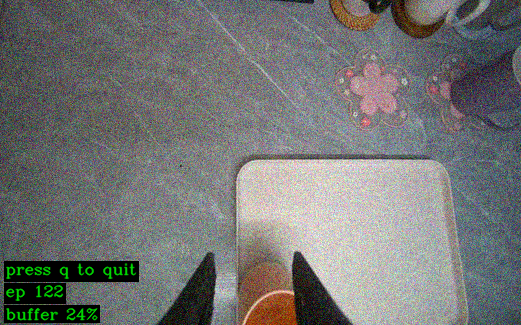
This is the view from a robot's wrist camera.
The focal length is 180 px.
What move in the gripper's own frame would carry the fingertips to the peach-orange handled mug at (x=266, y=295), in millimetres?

15 right, 120 down and 51 forward

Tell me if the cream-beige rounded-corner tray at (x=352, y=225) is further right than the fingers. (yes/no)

yes

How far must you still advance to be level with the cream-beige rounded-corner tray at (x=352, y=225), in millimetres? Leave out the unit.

167

